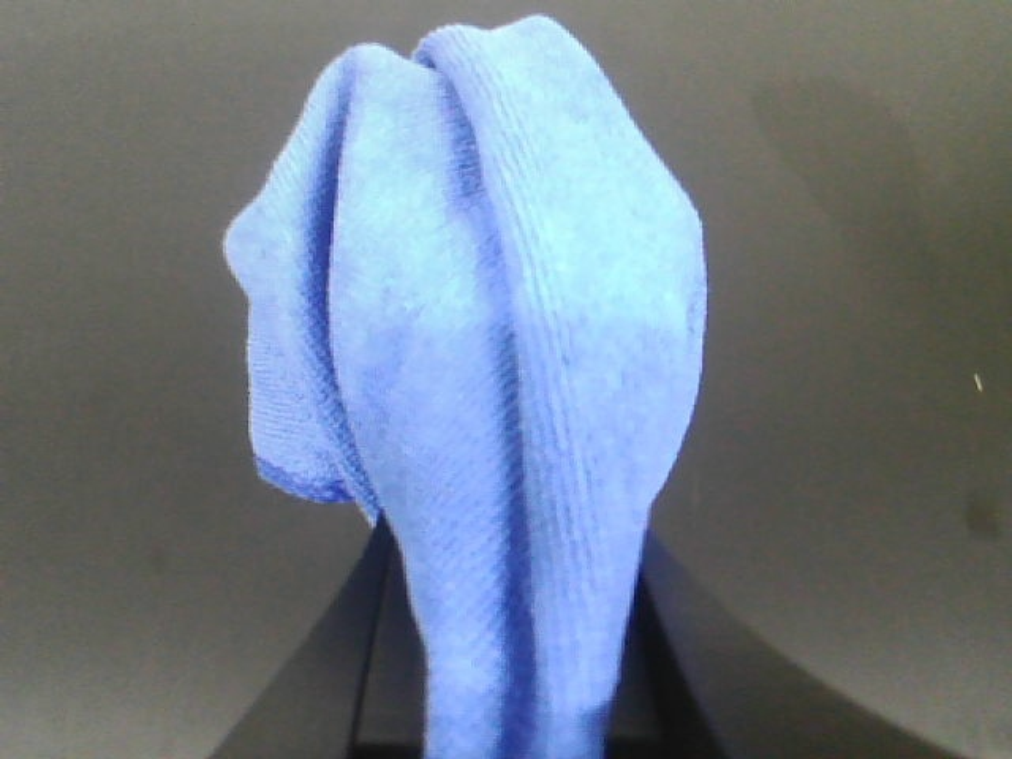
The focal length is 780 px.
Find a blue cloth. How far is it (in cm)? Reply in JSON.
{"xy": [492, 397], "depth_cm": 9.3}
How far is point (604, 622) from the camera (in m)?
0.086
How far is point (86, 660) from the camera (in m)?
0.281
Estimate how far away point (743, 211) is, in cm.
41.5
